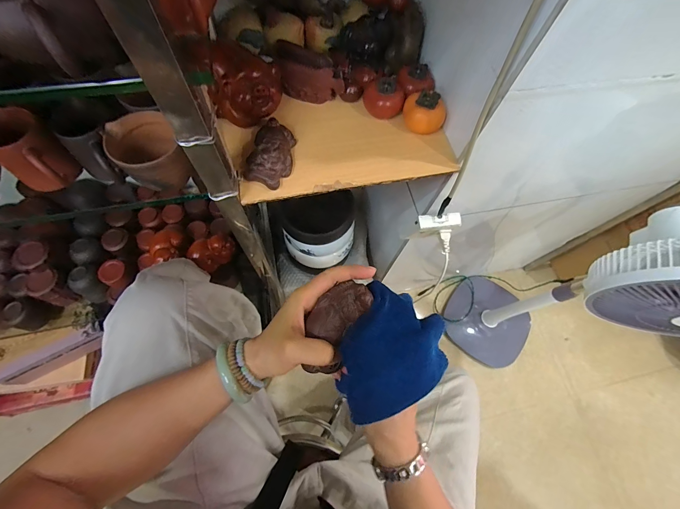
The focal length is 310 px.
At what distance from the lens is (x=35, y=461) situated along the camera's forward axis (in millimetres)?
264

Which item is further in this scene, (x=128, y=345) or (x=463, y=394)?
(x=463, y=394)

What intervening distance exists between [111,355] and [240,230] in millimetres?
327

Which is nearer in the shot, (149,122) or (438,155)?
(149,122)

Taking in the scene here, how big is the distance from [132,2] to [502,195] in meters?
0.982

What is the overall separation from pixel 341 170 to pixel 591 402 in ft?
4.004

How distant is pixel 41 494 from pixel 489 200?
42.40 inches

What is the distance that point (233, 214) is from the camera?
0.604 m

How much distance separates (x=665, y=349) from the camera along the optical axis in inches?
45.18

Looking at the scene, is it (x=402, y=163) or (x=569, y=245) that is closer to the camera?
(x=402, y=163)

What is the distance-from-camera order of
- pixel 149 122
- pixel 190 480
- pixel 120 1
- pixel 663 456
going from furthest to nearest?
pixel 663 456 > pixel 149 122 > pixel 190 480 > pixel 120 1

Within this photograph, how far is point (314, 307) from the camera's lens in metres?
0.307

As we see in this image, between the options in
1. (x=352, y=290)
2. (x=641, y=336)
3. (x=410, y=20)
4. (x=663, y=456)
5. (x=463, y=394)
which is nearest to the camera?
(x=352, y=290)

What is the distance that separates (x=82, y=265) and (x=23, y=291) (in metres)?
0.114

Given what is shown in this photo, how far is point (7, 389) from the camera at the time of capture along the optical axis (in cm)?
75.2

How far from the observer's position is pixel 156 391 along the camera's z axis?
0.293 m

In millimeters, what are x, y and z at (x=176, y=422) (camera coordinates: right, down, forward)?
(-151, 155, 284)

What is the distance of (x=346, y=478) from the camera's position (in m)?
0.407

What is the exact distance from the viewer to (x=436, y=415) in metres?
0.529

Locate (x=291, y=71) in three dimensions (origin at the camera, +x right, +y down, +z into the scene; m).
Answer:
(-0.072, -0.270, 0.453)

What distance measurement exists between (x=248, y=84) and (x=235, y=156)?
0.311 ft

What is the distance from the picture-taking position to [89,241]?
68.4cm

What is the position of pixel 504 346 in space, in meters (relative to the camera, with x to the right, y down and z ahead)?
(0.576, 0.322, 1.078)
